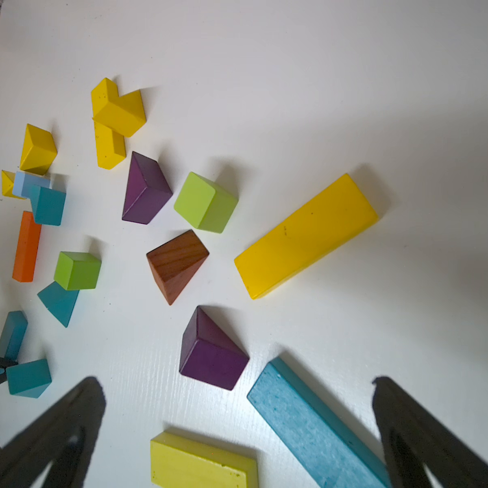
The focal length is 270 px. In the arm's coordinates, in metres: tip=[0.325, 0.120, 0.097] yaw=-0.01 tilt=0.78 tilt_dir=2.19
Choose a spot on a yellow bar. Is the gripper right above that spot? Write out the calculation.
Yellow bar: pixel (200, 462)
Where the gripper would land: (308, 344)
Offset right in the image ~ -0.075 m
Offset up in the image ~ -0.081 m
Image right, in the arm's axes = (cos(yaw), sin(yaw)) = (cos(-0.01), sin(-0.01)) = (1.000, -0.010)
Image up, in the arm's axes = (-sin(yaw), cos(yaw)) = (0.010, 1.000)
Move = offset right * image right + offset up * image up = -0.075 * (1.000, -0.010) + (-0.081) * (0.010, 1.000) = (-0.076, -0.080) m
Target = tip + move = (0.325, 0.120) + (-0.076, -0.080) = (0.249, 0.040) m
Distance to move = sqrt((-0.076)**2 + (-0.080)**2) = 0.110 m
Lined up (within 0.02 m)? 0.110 >= 0.02, so no
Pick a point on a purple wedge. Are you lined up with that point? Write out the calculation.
Purple wedge: pixel (212, 350)
Where the gripper would land: (308, 344)
Offset right in the image ~ -0.059 m
Offset up in the image ~ -0.007 m
Image right, in the arm's axes = (cos(yaw), sin(yaw)) = (cos(-0.01), sin(-0.01)) = (1.000, -0.010)
Image up, in the arm's axes = (-sin(yaw), cos(yaw)) = (0.010, 1.000)
Move = offset right * image right + offset up * image up = -0.059 * (1.000, -0.010) + (-0.007) * (0.010, 1.000) = (-0.059, -0.006) m
Target = tip + move = (0.325, 0.120) + (-0.059, -0.006) = (0.266, 0.114) m
Distance to move = sqrt((-0.059)**2 + (-0.006)**2) = 0.059 m
Lined up (within 0.02 m)? 0.059 >= 0.02, so no
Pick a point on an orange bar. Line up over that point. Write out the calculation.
Orange bar: pixel (25, 246)
Where the gripper would land: (308, 344)
Offset right in the image ~ -0.370 m
Offset up in the image ~ 0.078 m
Image right, in the arm's axes = (cos(yaw), sin(yaw)) = (cos(-0.01), sin(-0.01)) = (1.000, -0.010)
Image up, in the arm's axes = (-sin(yaw), cos(yaw)) = (0.010, 1.000)
Move = offset right * image right + offset up * image up = -0.370 * (1.000, -0.010) + 0.078 * (0.010, 1.000) = (-0.369, 0.082) m
Target = tip + move = (0.325, 0.120) + (-0.369, 0.082) = (-0.044, 0.202) m
Distance to move = sqrt((-0.369)**2 + 0.082**2) = 0.378 m
Lined up before moving (within 0.02 m)? 0.378 >= 0.02, so no
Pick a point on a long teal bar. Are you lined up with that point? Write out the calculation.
Long teal bar: pixel (309, 422)
Where the gripper would land: (308, 344)
Offset right in the image ~ 0.003 m
Offset up in the image ~ -0.037 m
Image right, in the arm's axes = (cos(yaw), sin(yaw)) = (cos(-0.01), sin(-0.01)) = (1.000, -0.010)
Image up, in the arm's axes = (-sin(yaw), cos(yaw)) = (0.010, 1.000)
Move = offset right * image right + offset up * image up = 0.003 * (1.000, -0.010) + (-0.037) * (0.010, 1.000) = (0.003, -0.037) m
Target = tip + move = (0.325, 0.120) + (0.003, -0.037) = (0.328, 0.083) m
Distance to move = sqrt(0.003**2 + (-0.037)**2) = 0.037 m
Lined up (within 0.02 m)? 0.037 >= 0.02, so no
